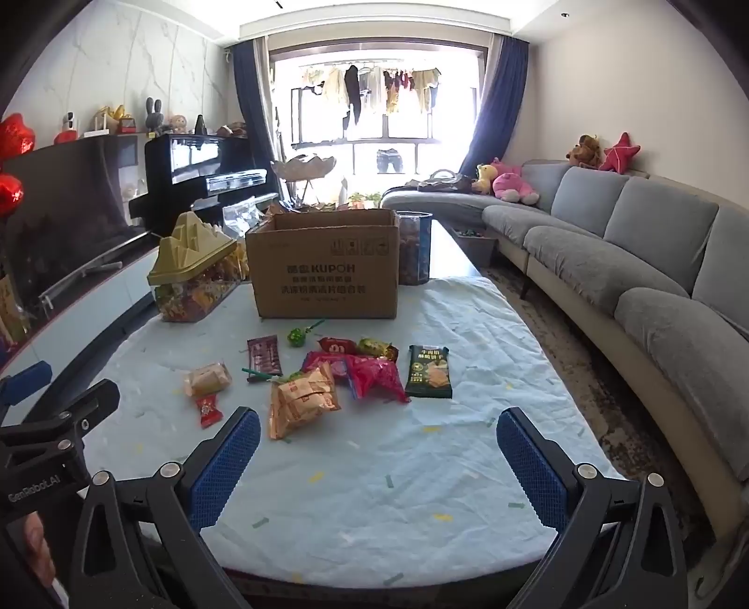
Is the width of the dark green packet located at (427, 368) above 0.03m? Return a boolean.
True
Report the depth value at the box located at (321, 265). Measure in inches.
16in
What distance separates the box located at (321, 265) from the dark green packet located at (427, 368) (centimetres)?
21cm
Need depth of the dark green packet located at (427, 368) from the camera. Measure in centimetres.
34cm
